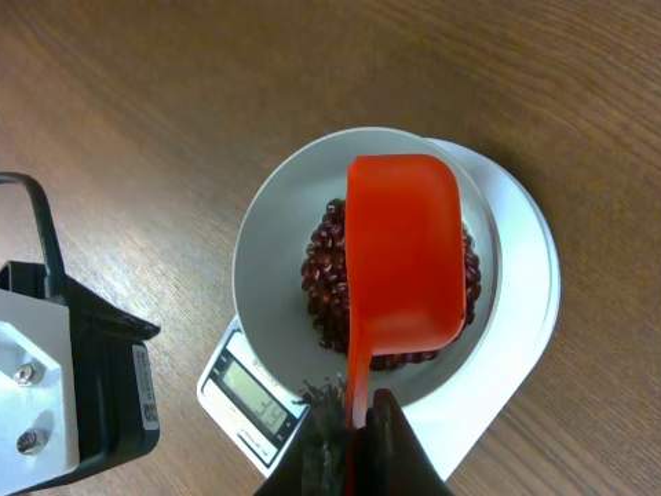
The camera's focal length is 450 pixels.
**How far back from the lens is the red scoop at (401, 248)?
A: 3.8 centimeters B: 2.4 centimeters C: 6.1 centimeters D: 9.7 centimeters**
D

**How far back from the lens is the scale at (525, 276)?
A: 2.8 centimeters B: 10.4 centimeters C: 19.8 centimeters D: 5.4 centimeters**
C

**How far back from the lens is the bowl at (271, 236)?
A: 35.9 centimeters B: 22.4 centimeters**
B

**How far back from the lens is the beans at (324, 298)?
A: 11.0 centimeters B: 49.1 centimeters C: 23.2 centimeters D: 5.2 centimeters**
C

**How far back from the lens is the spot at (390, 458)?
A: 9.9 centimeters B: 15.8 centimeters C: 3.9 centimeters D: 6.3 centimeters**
D

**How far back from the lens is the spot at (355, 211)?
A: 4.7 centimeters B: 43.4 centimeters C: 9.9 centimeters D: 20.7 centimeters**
C

